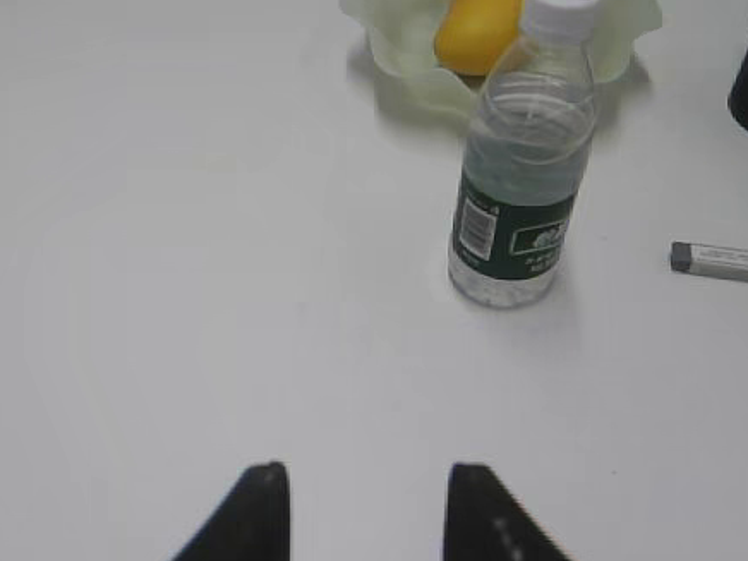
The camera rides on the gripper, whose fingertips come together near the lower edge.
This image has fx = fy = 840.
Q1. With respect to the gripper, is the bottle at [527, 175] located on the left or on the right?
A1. right

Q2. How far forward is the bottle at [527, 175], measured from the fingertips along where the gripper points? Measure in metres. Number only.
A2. 0.284

